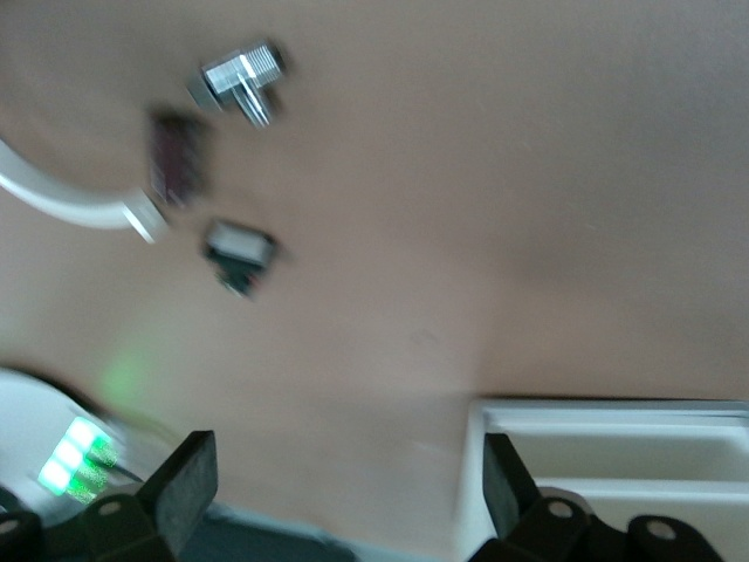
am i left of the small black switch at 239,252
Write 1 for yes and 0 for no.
0
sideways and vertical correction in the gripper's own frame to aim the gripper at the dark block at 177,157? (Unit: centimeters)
left 12.3cm, then up 13.5cm
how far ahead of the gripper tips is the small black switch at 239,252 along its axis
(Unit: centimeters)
18.9cm
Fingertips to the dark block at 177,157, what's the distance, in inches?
9.2in
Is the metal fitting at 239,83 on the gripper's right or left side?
left
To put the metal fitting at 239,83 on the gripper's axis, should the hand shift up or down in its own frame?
up
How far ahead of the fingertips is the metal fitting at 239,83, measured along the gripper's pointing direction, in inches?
4.7in
